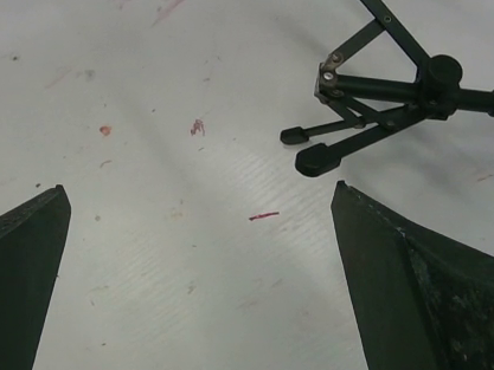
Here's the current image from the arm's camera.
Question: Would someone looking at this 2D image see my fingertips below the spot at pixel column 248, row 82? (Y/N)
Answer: Y

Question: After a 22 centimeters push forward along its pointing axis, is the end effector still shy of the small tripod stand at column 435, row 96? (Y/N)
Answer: N

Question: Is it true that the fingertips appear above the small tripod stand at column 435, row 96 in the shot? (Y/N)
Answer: N

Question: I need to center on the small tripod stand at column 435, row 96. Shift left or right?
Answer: Right

